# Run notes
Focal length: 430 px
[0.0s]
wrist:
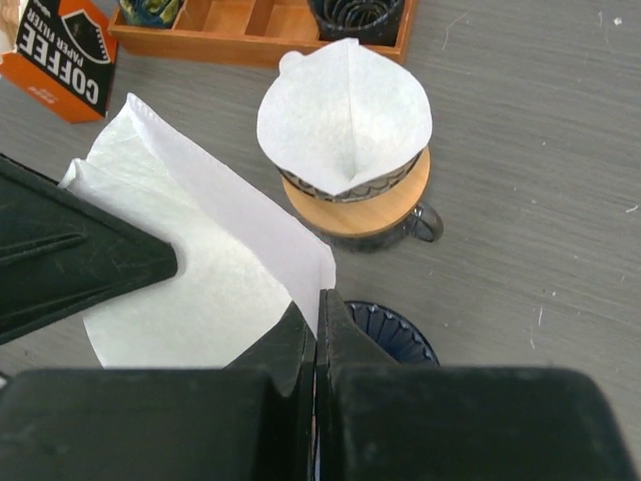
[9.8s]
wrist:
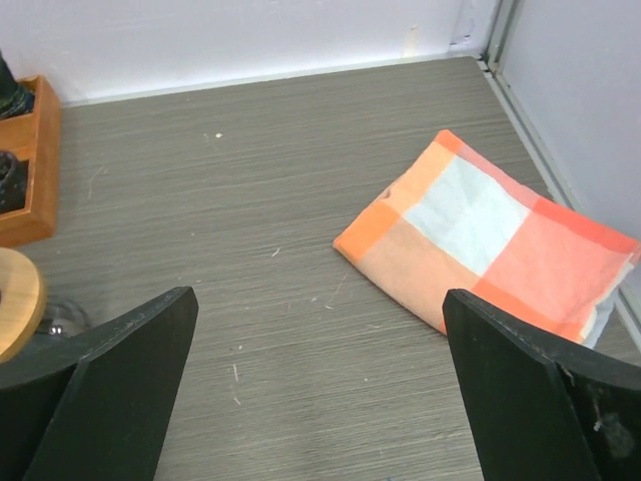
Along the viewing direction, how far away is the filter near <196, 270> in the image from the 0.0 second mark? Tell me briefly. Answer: Maybe 16.8 centimetres.
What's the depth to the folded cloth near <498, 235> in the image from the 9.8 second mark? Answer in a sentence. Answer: I'd say 44.2 centimetres.
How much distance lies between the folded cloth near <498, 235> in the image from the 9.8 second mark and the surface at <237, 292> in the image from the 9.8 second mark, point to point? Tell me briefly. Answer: About 27.6 centimetres apart.
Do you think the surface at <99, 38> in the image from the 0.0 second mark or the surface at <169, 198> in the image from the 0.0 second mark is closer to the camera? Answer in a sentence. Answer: That's the surface at <169, 198> in the image from the 0.0 second mark.
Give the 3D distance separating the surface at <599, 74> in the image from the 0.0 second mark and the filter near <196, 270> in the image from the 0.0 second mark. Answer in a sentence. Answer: I get 47.4 centimetres.
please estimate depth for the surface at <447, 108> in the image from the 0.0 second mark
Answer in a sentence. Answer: It's 46.4 centimetres away.
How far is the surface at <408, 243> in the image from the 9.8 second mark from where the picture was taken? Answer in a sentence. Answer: I'd say 44.7 centimetres.
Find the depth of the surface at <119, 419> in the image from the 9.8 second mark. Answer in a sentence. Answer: It's 9.7 centimetres away.
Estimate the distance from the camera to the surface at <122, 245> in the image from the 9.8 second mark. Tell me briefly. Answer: 49.8 centimetres or so.
